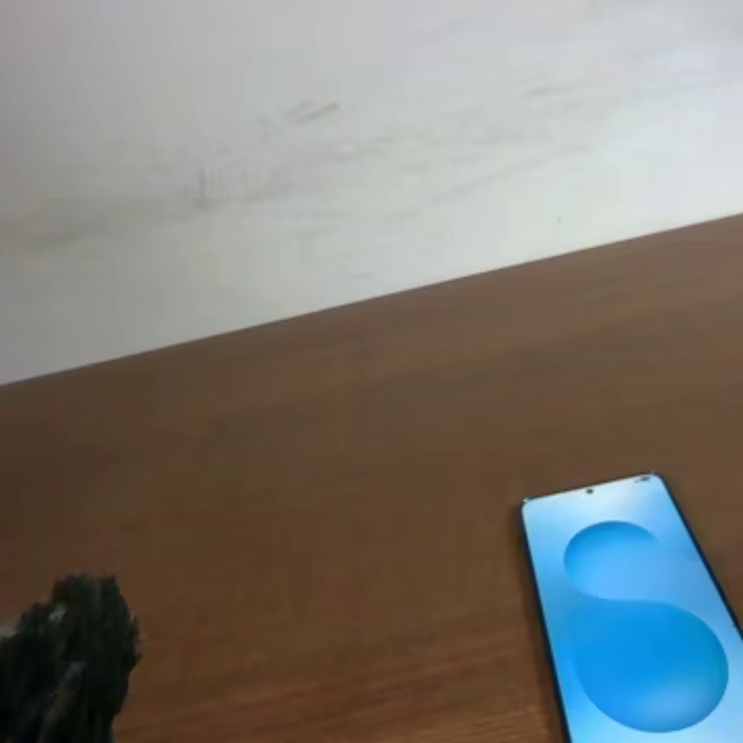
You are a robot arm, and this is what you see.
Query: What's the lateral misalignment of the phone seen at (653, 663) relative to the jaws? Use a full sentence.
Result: The TCP must translate sideways to align with the phone, by 7.8 cm to the right.
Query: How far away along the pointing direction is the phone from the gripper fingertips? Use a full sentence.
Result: For the fingertips to be even with the phone, the arm must advance 11.0 cm.
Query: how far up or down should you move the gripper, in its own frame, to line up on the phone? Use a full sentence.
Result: The gripper's vertical error to the phone, expressed in its own frame, is 14.0 cm down.
